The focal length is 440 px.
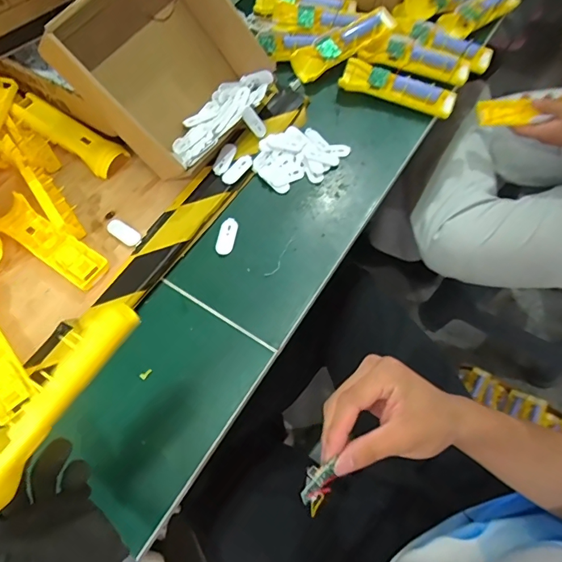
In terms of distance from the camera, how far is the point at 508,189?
952mm

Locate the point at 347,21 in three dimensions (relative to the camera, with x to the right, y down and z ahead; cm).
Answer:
(9.9, -38.7, 65.4)

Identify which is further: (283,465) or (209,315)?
(283,465)

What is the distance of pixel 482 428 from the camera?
365 mm

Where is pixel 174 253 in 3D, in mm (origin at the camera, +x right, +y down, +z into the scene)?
(-125, -32, 512)

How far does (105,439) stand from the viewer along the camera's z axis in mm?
437

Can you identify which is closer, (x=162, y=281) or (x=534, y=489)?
(x=534, y=489)

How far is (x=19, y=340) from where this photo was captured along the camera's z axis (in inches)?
18.33

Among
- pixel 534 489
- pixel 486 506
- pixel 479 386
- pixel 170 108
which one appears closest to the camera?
pixel 534 489

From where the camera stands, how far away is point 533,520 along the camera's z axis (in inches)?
17.94

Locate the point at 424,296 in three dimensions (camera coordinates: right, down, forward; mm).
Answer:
(419, 44, 1297)

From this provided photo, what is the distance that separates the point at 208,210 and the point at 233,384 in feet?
0.695

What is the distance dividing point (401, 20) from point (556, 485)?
65.8 centimetres

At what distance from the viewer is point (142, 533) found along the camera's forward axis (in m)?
0.406

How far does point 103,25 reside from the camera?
47.6 centimetres

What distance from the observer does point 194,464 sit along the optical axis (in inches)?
17.34

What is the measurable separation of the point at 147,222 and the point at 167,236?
33 mm

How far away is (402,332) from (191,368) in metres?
0.328

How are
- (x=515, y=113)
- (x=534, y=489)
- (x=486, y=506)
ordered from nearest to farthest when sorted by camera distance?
1. (x=534, y=489)
2. (x=486, y=506)
3. (x=515, y=113)

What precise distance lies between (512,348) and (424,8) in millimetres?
897

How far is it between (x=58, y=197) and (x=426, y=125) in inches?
20.28

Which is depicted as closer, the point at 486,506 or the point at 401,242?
the point at 486,506

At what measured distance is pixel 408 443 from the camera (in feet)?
1.118
